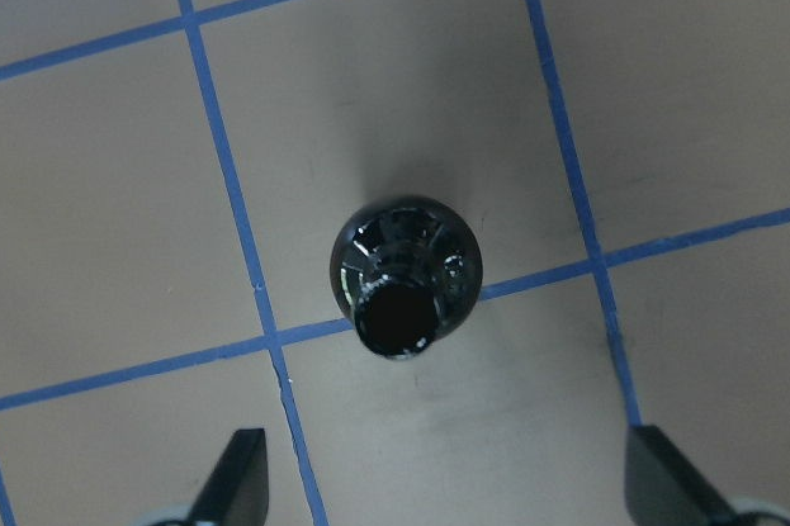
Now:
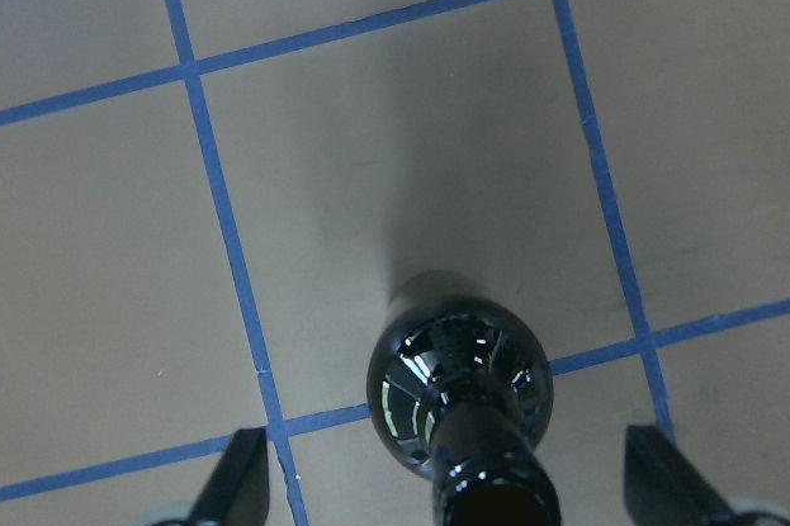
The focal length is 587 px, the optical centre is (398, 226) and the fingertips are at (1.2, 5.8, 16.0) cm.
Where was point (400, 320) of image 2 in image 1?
[357, 215]
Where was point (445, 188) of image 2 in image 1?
[418, 124]
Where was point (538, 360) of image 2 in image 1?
[470, 252]
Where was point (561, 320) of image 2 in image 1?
[521, 242]
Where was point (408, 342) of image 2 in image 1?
[361, 230]
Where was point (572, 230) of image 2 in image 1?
[532, 161]
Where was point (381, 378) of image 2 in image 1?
[339, 265]
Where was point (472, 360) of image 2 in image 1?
[412, 241]
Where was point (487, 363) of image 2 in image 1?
[427, 245]
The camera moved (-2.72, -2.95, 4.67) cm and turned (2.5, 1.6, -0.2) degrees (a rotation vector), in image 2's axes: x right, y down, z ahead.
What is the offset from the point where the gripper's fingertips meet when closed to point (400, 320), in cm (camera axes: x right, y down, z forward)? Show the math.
In image 1: (357, 215)
Lens distortion: small
With the camera's turn undone = (357, 215) rotated by (-2.5, -1.6, 0.2) degrees = (340, 240)
Parallax in y = 240 - 320 = -80 px
Pixels from centre = 240 - 226 = 14 px
Depth = (focal length * move down - pixels from centre * move ahead) / parallax = (587 * (-2.95) - 14 * 4.67) / (-80) = (-1731.65 - 65.38) / (-80) = -1797.03 / (-80) = 22.5 cm
Right of the camera = (x - centre x) * depth / focal length = (400 - 398) * 22.5 / 587 = 0.1 cm
Down from the camera = (y - centre y) * depth / focal length = (320 - 226) * 22.5 / 587 = 3.6 cm
Offset = (right, down, depth) - fingertips = (0.1, 3.6, 22.5) - (1.2, 5.8, 16.0) = (-1.1, -2.2, 6.5) cm
Would closing now pinch that exact spot? no
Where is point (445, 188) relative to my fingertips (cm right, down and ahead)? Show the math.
In image 1: (418, 124)
Lens distortion: small
With the camera's turn undone = (418, 124) rotated by (-2.5, -1.6, 0.2) degrees = (402, 150)
Parallax in x = 402 - 445 = -43 px
Pixels from centre = 402 - 398 = 4 px
Depth = (focal length * move right - pixels from centre * move ahead) / parallax = (587 * (-2.72) - 4 * 4.67) / (-43) = (-1596.64 - 18.68) / (-43) = -1615.32 / (-43) = 37.6 cm
Right of the camera = (x - centre x) * depth / focal length = (445 - 398) * 37.6 / 587 = 3.0 cm
Down from the camera = (y - centre y) * depth / focal length = (188 - 226) * 37.6 / 587 = -2.4 cm
Offset = (right, down, depth) - fingertips = (3.0, -2.4, 37.6) - (1.2, 5.8, 16.0) = (1.8, -8.2, 21.6) cm
Would closing now pinch that exact spot? no
